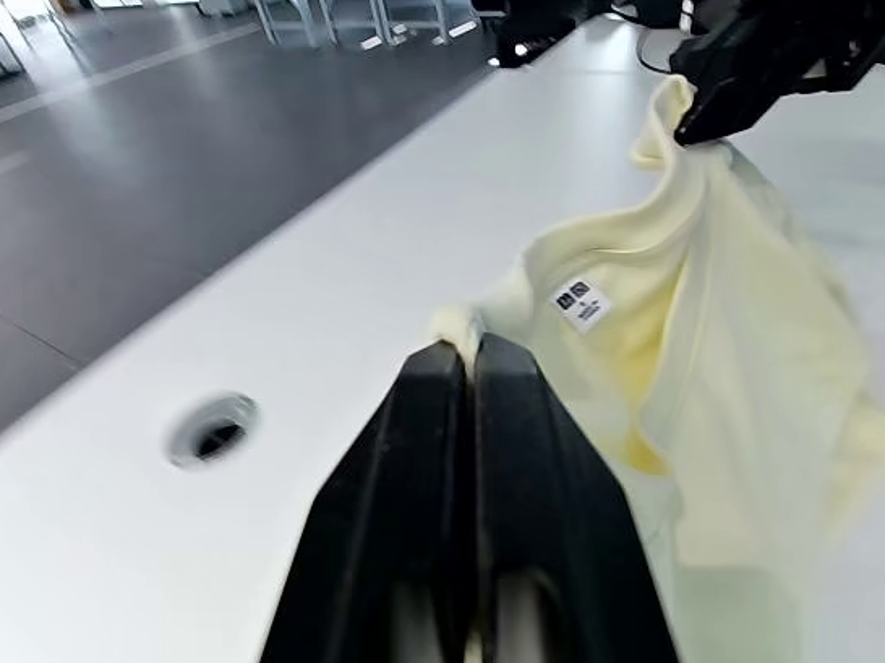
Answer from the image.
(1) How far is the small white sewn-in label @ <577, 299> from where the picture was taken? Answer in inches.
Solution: 5.8 inches
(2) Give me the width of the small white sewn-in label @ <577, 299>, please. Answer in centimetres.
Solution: 1.6 centimetres
